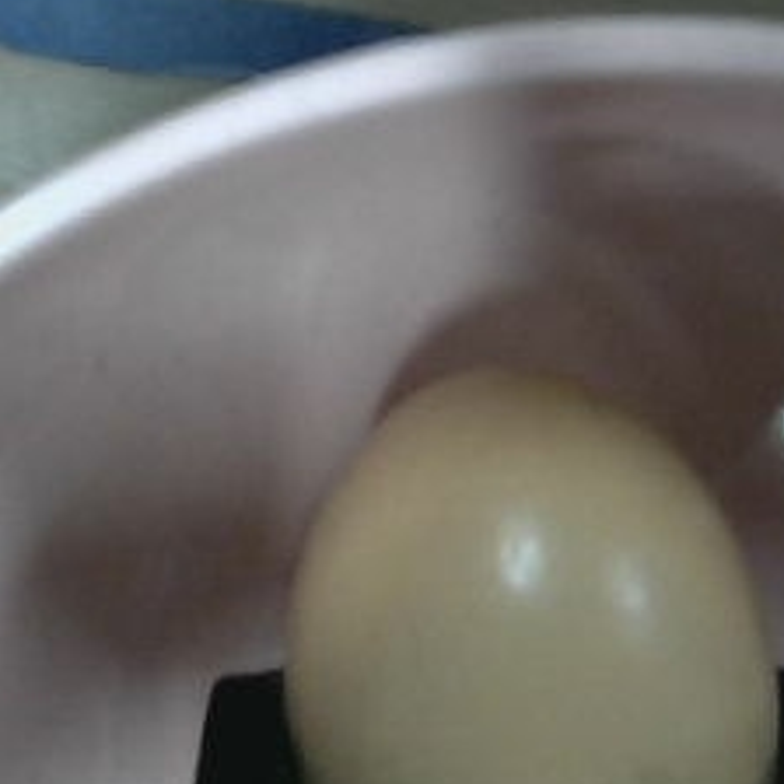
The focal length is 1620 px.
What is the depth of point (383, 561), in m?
0.137
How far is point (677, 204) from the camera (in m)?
0.149
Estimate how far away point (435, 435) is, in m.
0.143
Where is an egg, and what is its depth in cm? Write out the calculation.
Position in the image: (533, 680)
Endpoints: (288, 700), (775, 700)
Size in pixels = 775 - 288 = 487 px
Physical size ≈ 4.1 cm
Distance = focal length * physical size / size in pixels = 1620 * 4.1 / 487 = 13.6 cm
